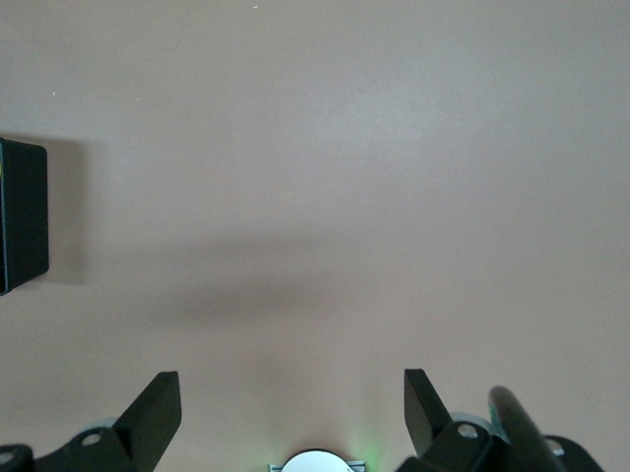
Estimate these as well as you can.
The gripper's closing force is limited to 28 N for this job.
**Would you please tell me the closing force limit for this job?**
28 N

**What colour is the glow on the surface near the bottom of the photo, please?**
Pale green

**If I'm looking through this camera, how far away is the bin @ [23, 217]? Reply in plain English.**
Depth: 587 mm.

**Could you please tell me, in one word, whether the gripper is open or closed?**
Open

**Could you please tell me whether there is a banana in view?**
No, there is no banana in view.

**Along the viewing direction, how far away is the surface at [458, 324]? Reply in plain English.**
Its depth is about 666 mm.

